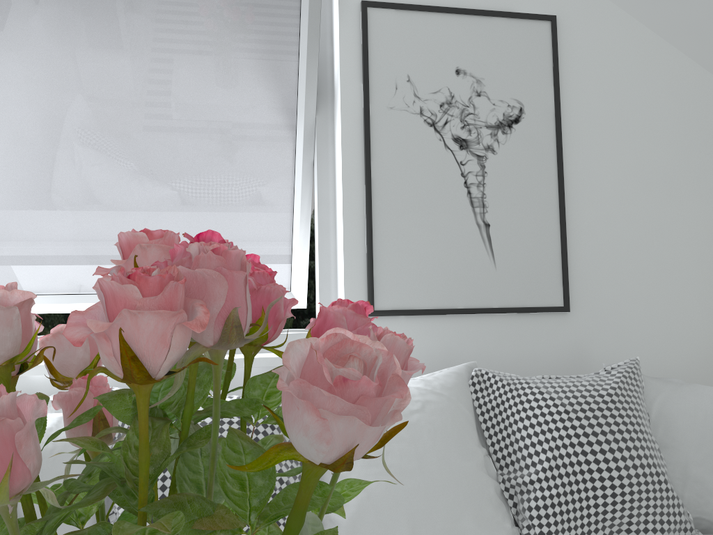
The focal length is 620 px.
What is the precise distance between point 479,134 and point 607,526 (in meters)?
1.29

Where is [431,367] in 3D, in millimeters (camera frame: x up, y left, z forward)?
(-334, -250, 2063)

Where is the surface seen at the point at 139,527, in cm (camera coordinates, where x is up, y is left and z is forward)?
(-12, 10, 28)

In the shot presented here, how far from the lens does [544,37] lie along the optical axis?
2227 mm

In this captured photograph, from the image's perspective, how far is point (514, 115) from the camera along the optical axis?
2.18 metres

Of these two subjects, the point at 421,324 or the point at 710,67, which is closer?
the point at 421,324

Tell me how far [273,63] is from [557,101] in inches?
40.0

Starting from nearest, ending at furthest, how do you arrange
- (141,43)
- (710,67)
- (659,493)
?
(659,493)
(141,43)
(710,67)

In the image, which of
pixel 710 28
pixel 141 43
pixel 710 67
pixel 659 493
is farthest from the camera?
pixel 710 67

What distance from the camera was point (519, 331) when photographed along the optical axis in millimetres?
2133

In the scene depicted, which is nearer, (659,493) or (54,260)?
(659,493)

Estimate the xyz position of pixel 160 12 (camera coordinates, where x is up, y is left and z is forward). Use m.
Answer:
(0.82, 0.63, 1.99)

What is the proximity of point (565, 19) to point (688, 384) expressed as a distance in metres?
1.35

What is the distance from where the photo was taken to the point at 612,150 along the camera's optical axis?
7.40ft

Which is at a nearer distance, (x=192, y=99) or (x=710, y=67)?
(x=192, y=99)

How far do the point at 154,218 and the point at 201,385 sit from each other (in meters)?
1.99

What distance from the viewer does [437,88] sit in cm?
213

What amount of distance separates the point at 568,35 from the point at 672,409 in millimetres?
1359

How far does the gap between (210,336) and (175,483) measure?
0.33 feet

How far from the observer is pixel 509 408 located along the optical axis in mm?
1648

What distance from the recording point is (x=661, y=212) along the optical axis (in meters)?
2.27

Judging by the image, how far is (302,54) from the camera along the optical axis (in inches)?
83.0

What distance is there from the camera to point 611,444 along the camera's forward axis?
5.07 feet
